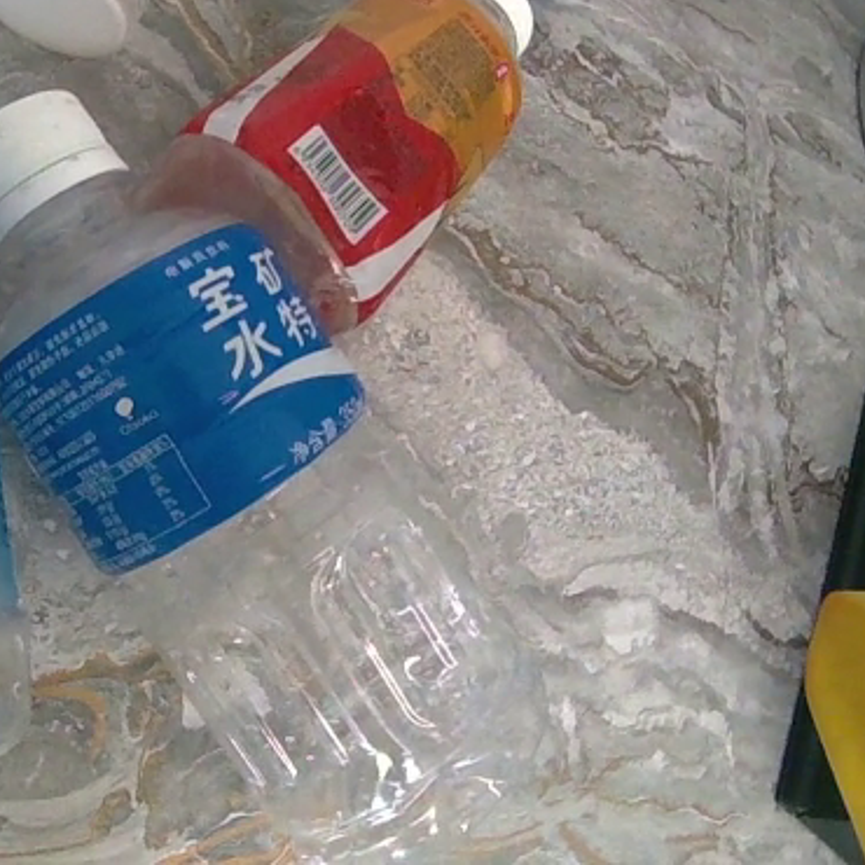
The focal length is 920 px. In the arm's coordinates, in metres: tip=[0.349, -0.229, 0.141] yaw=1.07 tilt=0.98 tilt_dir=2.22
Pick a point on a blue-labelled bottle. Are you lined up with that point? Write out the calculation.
Blue-labelled bottle: pixel (176, 396)
Spot straight below the gripper: (37, 673)
Offset right in the image ≈ 0.002 m
Offset up in the image ≈ 0.043 m
Image right, in the arm's axes = (cos(yaw), sin(yaw)) = (cos(1.07), sin(1.07)) = (0.480, 0.877)
Image up, in the arm's axes = (-sin(yaw), cos(yaw)) = (-0.877, 0.480)
Move = offset right * image right + offset up * image up = 0.002 * (0.480, 0.877) + 0.043 * (-0.877, 0.480) = (-0.037, 0.022) m
Goal = tip + move = (0.349, -0.229) + (-0.037, 0.022) = (0.312, -0.207) m
Length of the move = sqrt((-0.037)^2 + 0.022^2) = 0.043 m
Lined up (within 0.02 m)? 0.043 >= 0.02, so no
